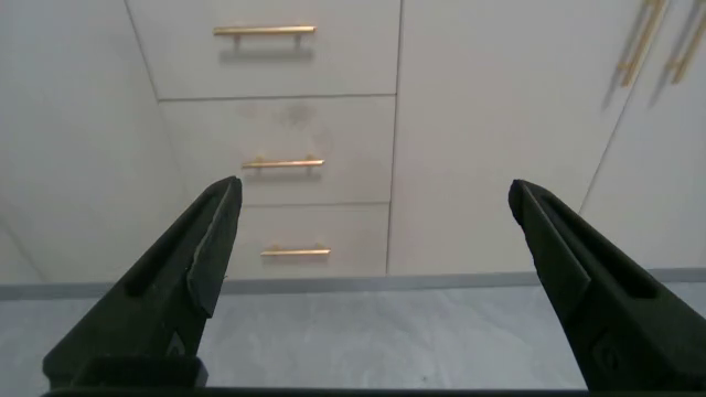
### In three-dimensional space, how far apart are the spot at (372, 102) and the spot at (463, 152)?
23.4 centimetres

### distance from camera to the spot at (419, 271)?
96.5 centimetres

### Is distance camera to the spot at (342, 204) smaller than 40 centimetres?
no

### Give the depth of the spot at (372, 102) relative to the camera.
67.3 centimetres

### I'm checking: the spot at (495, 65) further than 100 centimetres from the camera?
no

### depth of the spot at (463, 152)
76.1 centimetres

